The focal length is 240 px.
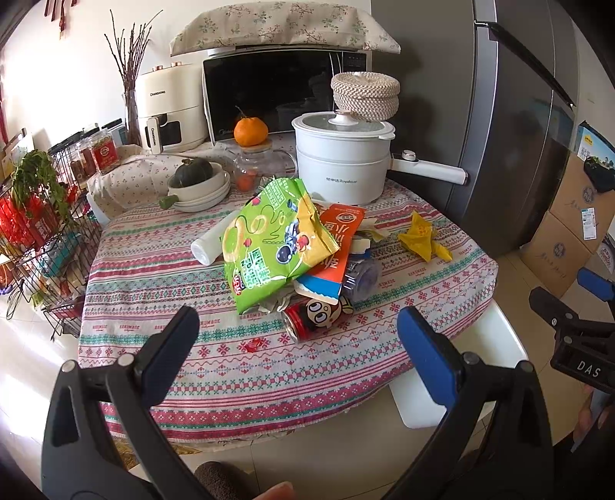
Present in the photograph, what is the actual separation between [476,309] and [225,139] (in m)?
0.697

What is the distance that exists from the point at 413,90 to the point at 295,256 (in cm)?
69.1

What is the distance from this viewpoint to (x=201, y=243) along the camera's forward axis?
38.3 cm

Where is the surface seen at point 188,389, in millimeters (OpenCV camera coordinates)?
(-139, 186, 234)

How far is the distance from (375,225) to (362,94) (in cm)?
28.4

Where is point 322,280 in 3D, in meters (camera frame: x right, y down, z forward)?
(0.029, 0.045, 0.275)

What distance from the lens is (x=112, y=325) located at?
288 mm

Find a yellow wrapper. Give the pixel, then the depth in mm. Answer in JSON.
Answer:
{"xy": [423, 237], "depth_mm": 380}

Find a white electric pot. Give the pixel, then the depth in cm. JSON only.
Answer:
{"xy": [342, 162], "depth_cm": 44.3}

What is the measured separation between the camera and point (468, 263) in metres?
0.369

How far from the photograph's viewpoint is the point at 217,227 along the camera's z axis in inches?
16.58

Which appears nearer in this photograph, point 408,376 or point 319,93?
point 408,376

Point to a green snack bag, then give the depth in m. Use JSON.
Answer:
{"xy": [269, 242], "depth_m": 0.295}

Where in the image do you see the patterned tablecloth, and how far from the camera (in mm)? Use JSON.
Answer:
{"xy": [162, 292], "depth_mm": 355}

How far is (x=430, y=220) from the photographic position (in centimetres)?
47.8

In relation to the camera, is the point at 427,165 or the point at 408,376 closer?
the point at 408,376

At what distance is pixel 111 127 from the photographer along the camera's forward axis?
0.617m

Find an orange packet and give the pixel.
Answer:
(338, 246)

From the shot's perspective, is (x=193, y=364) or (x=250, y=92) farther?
(x=250, y=92)

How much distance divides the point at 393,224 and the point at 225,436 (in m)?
0.487

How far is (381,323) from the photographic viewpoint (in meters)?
0.310

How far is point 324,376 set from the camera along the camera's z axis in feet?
0.845

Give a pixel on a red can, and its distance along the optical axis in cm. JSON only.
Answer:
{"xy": [315, 315], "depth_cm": 27.6}
